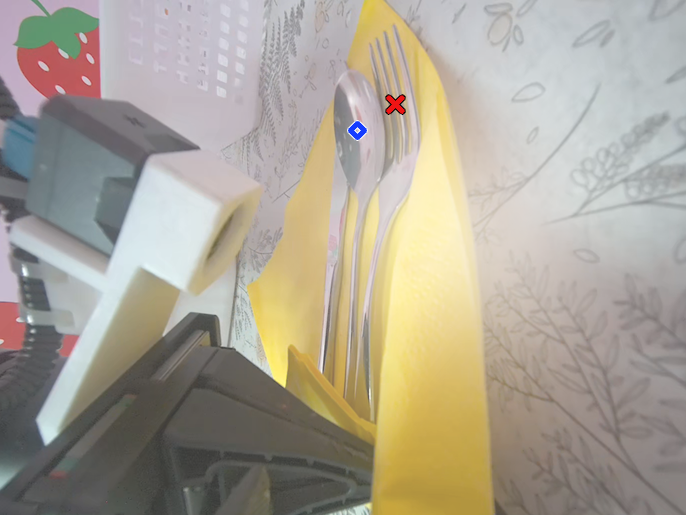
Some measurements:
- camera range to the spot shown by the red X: 13 cm
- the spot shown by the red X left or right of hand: right
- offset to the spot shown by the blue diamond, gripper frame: right: 0 cm; up: 8 cm; forward: 9 cm
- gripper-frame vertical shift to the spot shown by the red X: up: 9 cm
